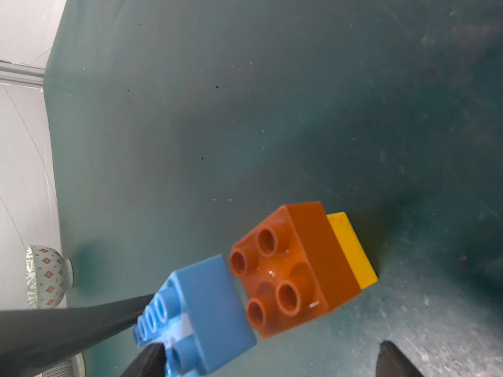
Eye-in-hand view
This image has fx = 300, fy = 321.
Operator: Seen from the camera, does reaching the orange square brick near (292, 268) from its right put the hand between the blue brick near (193, 317) and the orange square brick near (292, 268)?
Robot: no
Operator: If the photo is revealed on screen with an upward wipe, which of the yellow brick near (355, 249) or the blue brick near (193, 317) shows up first?
Robot: the blue brick
Operator: If the camera's view of one object were obstructed by the other after lining them up, which would be getting obstructed, the orange square brick near (292, 268) or the yellow brick near (355, 249)?
Robot: the yellow brick
Operator: Would pulling the orange square brick near (292, 268) toward the blue brick near (193, 317) mean dragging it to the right in the image?
Robot: no
Operator: If this photo were converted to a disparity image with closer points shown lighter, which would be lighter, the orange square brick near (292, 268) or the yellow brick near (355, 249)?
Robot: the orange square brick
